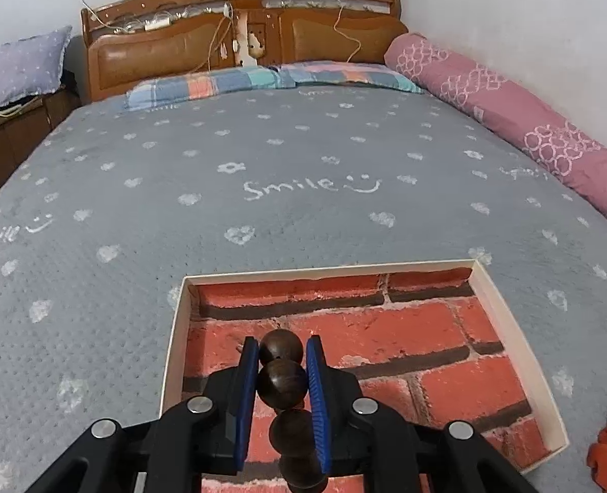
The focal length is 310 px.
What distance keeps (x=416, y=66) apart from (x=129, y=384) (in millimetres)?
1607

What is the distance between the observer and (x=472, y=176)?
1.965 feet

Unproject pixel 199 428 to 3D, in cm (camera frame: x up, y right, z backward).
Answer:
(-4.3, -2.4, -6.3)

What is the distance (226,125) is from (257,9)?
41.81 inches

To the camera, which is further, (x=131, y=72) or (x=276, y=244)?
(x=131, y=72)

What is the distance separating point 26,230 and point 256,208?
0.441 metres

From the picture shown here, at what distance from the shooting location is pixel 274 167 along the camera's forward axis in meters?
0.577

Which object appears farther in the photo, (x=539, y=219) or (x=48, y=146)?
(x=48, y=146)

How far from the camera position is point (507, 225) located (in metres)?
0.463

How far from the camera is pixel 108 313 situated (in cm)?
29.8

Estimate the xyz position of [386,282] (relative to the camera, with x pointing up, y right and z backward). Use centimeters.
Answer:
(-3.9, 9.2, -34.0)

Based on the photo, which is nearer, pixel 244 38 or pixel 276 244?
pixel 276 244

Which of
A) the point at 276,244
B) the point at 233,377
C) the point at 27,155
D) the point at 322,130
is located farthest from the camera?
the point at 27,155

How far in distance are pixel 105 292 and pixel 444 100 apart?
138.3cm

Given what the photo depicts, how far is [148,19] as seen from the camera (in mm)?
1197

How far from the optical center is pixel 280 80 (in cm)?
116.3

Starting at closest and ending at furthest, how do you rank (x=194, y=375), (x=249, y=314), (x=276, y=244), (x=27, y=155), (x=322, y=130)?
1. (x=194, y=375)
2. (x=249, y=314)
3. (x=276, y=244)
4. (x=322, y=130)
5. (x=27, y=155)

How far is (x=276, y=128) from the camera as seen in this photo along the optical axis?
761 millimetres

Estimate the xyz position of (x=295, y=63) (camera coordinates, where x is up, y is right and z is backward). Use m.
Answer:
(0.954, -0.027, -1.443)

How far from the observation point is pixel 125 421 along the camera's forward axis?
0.680ft

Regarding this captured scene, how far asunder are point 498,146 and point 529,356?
31.21 inches

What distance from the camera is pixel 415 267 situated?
13.13 inches

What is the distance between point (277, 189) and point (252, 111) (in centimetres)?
51.0
